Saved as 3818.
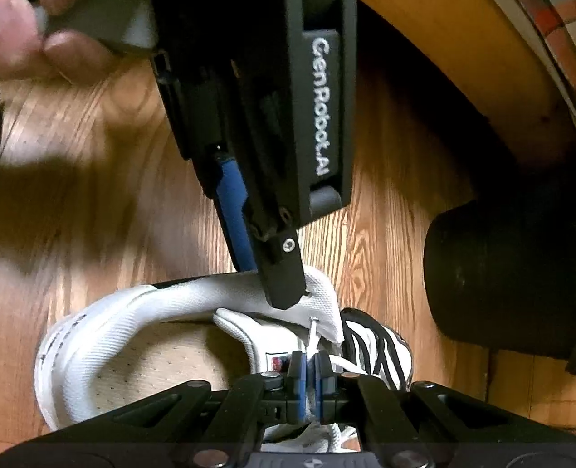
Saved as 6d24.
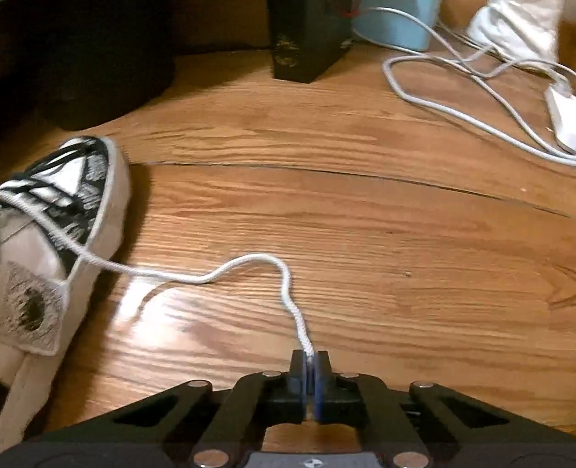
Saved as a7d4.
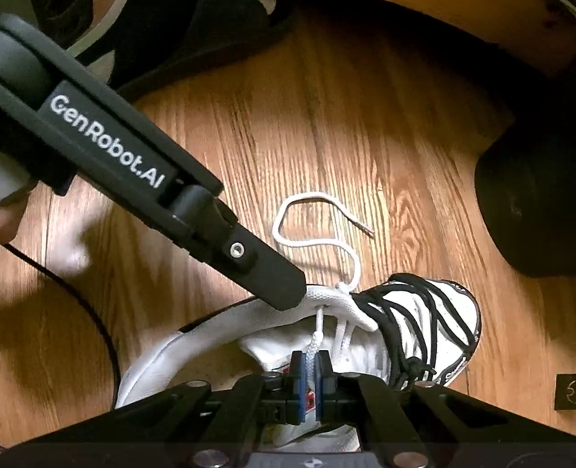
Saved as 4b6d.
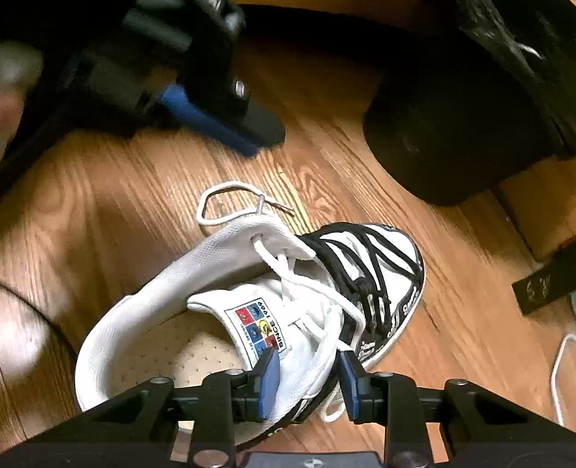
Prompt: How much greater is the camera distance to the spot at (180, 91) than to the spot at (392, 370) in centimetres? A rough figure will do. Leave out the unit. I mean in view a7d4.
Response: 13

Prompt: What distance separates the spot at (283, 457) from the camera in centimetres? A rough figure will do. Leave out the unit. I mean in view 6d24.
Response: 5

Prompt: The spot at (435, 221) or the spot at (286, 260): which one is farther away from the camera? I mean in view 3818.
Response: spot at (435, 221)

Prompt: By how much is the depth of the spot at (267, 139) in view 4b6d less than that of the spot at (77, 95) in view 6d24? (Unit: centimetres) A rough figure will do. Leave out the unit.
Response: 16

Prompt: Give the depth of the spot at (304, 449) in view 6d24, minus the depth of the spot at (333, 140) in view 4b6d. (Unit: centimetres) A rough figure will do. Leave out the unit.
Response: -26

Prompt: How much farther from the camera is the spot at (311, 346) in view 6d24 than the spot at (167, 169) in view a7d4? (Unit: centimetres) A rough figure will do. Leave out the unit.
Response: 9

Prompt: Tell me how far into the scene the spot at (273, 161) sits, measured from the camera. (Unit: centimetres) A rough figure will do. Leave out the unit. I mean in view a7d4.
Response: 29

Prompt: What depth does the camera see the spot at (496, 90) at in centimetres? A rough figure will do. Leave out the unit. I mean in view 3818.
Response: 36

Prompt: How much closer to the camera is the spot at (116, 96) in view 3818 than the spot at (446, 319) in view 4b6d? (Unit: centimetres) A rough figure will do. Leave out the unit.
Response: 9

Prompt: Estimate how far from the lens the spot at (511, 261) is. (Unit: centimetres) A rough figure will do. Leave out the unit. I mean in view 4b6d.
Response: 42

